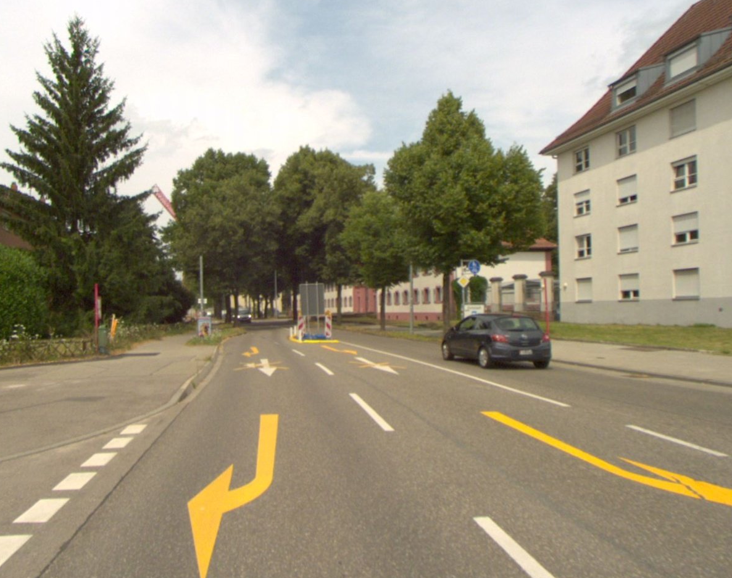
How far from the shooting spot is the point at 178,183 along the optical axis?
55480 millimetres

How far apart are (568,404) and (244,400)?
5544 mm

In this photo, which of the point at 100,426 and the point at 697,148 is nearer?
the point at 100,426

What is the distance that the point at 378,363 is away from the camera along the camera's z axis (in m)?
17.1

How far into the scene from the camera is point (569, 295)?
39215mm

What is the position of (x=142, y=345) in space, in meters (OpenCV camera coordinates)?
(-10.24, 2.55, 24.09)

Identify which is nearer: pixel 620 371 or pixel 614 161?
pixel 620 371

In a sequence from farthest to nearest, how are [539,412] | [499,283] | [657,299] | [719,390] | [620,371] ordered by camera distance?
[499,283], [657,299], [620,371], [719,390], [539,412]

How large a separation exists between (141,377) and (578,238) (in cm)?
3256

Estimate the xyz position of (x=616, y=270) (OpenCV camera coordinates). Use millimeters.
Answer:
(13830, -1003, 35224)

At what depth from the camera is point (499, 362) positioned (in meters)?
14.4

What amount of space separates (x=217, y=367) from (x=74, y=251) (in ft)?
58.3

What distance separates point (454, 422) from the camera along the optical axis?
326 inches

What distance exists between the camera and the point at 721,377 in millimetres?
14019

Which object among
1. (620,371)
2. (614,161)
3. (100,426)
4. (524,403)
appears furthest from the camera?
(614,161)

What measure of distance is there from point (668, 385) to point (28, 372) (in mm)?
15379

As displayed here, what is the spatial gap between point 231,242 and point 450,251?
2136 cm

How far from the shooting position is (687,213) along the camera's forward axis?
101ft

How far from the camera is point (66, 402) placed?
894 cm

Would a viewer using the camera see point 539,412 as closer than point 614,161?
Yes

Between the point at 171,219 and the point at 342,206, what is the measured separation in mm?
20106

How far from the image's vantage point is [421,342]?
2756cm

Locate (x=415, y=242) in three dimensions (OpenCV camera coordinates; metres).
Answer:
(1.94, -2.07, 26.04)
